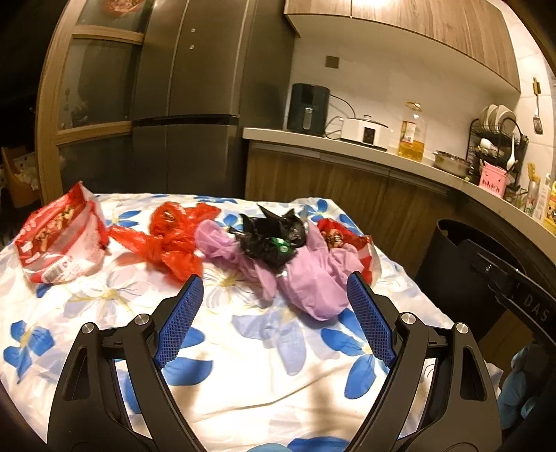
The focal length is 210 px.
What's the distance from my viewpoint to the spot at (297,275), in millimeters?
Roughly 184 mm.
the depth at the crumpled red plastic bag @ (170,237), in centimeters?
It's 20 cm away.
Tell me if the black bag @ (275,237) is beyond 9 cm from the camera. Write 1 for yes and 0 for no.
1
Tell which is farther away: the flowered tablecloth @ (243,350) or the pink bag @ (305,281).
The pink bag is farther.
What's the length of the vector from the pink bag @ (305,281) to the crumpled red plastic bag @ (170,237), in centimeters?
Around 14 cm.
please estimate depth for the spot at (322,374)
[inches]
I'd say 5 in.
